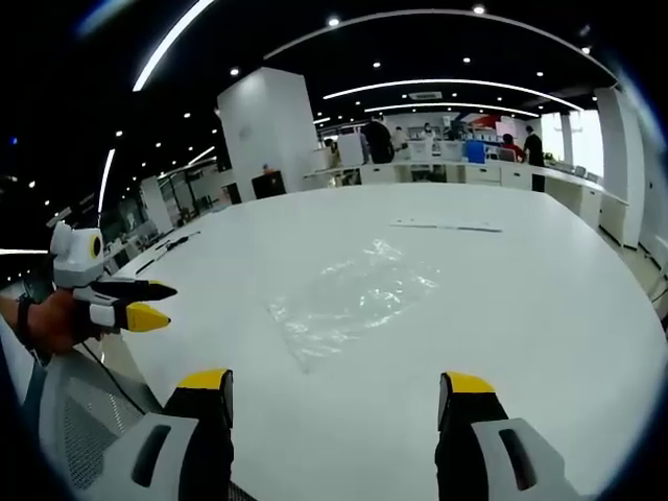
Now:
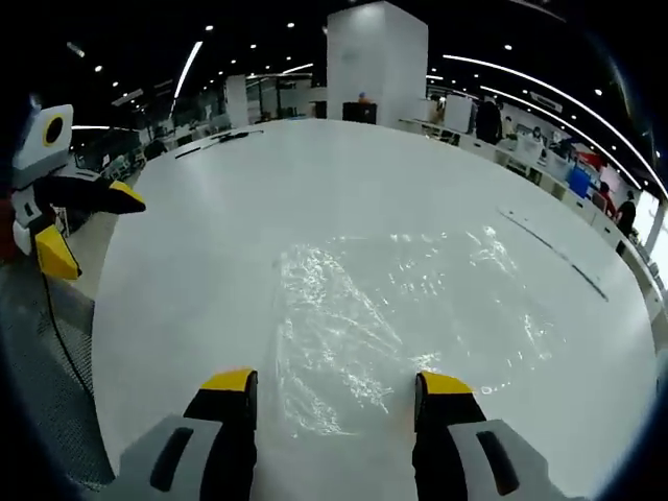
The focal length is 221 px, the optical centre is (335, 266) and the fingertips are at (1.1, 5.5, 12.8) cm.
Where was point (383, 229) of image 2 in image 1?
[316, 270]
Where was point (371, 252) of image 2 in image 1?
[314, 285]
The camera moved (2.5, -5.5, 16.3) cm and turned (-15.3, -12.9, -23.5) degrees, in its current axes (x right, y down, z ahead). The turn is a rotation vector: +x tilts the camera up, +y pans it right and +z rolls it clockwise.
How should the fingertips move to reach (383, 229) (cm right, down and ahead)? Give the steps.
Same point in image 1: (316, 270)
Lens distortion: too large to triangulate
Estimated depth: about 23.7 cm
Right of the camera: about 5.3 cm
Down from the camera: about -4.1 cm
Offset = (right, down, depth) - fingertips = (5.3, -4.1, 23.7) - (1.1, 5.5, 12.8) = (4.2, -9.6, 10.9) cm
Would the fingertips close on that exact spot? no
